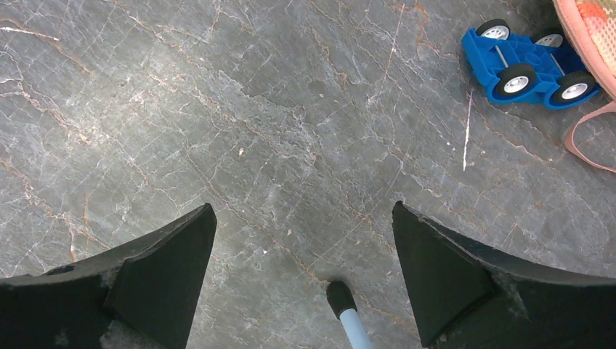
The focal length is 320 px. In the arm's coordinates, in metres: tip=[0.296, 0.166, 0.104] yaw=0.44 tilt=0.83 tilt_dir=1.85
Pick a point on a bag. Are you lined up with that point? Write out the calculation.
Bag: at (587, 16)
Spot straight below the gripper: (282, 188)
Gap right in the image ≈ 0.191 m
Gap up in the image ≈ 0.116 m
Image right, in the arm's axes = (cos(yaw), sin(yaw)) = (cos(0.44), sin(0.44)) = (0.905, 0.426)
Image up, in the arm's axes = (-sin(yaw), cos(yaw)) = (-0.426, 0.905)
Move = gap right × image right + gap up × image up = 0.191 × (0.905, 0.426) + 0.116 × (-0.426, 0.905) = (0.123, 0.186) m
New position = tip + move = (0.296, 0.166) + (0.123, 0.186) = (0.419, 0.352) m
Length of the move = √(0.123² + 0.186²) = 0.223 m
Lined up (within 0.02 m)? 0.223 ≥ 0.02, so no
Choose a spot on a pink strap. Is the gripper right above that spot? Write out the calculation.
Pink strap: at (610, 108)
Spot straight below the gripper: (282, 188)
Gap right in the image ≈ 0.241 m
Gap up in the image ≈ 0.061 m
Image right, in the arm's axes = (cos(yaw), sin(yaw)) = (cos(0.44), sin(0.44)) = (0.905, 0.426)
Image up, in the arm's axes = (-sin(yaw), cos(yaw)) = (-0.426, 0.905)
Move = gap right × image right + gap up × image up = 0.241 × (0.905, 0.426) + 0.061 × (-0.426, 0.905) = (0.192, 0.158) m
New position = tip + move = (0.296, 0.166) + (0.192, 0.158) = (0.488, 0.324) m
Length of the move = √(0.192² + 0.158²) = 0.249 m
Lined up (within 0.02 m)? 0.249 ≥ 0.02, so no
